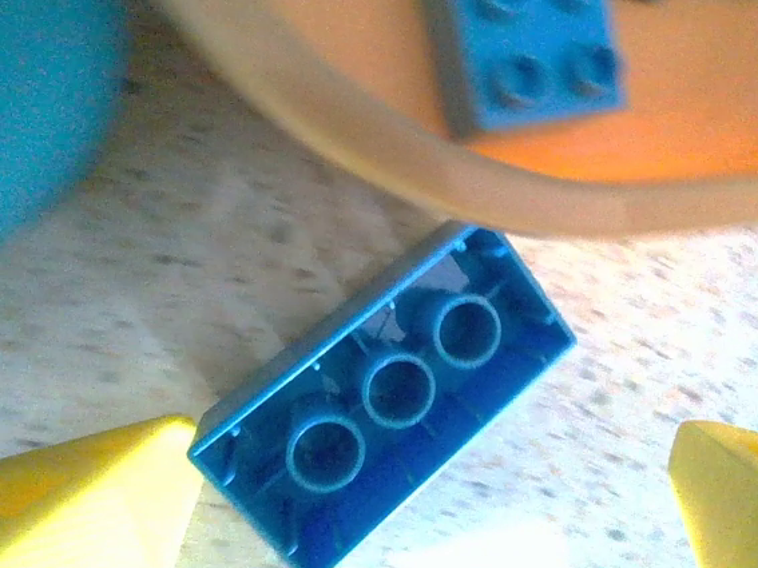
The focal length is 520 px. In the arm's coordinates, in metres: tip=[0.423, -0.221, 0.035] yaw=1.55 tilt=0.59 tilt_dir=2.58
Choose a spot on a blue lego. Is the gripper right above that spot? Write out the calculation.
Blue lego: pixel (515, 6)
Spot straight below the gripper: (419, 431)
Offset right in the image: about 0.014 m
Offset up in the image: about 0.079 m
Image right, in the arm's axes = (cos(yaw), sin(yaw)) = (cos(1.55), sin(1.55)) = (0.021, 1.000)
Image up, in the arm's axes = (-sin(yaw), cos(yaw)) = (-1.000, 0.021)
Move = offset right * image right + offset up * image up = 0.014 * (0.021, 1.000) + 0.079 * (-1.000, 0.021) = (-0.079, 0.016) m
New position = tip + move = (0.423, -0.221) + (-0.079, 0.016) = (0.344, -0.205) m
Length of the move = sqrt((-0.079)^2 + 0.016^2) = 0.081 m
Lined up (within 0.02 m)? 0.081 >= 0.02, so no
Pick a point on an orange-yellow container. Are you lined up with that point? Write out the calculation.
Orange-yellow container: pixel (735, 132)
Spot straight below the gripper: (419, 431)
Offset right in the image: about 0.086 m
Offset up in the image: about 0.067 m
Image right, in the arm's axes = (cos(yaw), sin(yaw)) = (cos(1.55), sin(1.55)) = (0.021, 1.000)
Image up, in the arm's axes = (-sin(yaw), cos(yaw)) = (-1.000, 0.021)
Move = offset right * image right + offset up * image up = 0.086 * (0.021, 1.000) + 0.067 * (-1.000, 0.021) = (-0.065, 0.087) m
New position = tip + move = (0.423, -0.221) + (-0.065, 0.087) = (0.358, -0.134) m
Length of the move = sqrt((-0.065)^2 + 0.087^2) = 0.109 m
Lined up (within 0.02 m)? 0.109 >= 0.02, so no
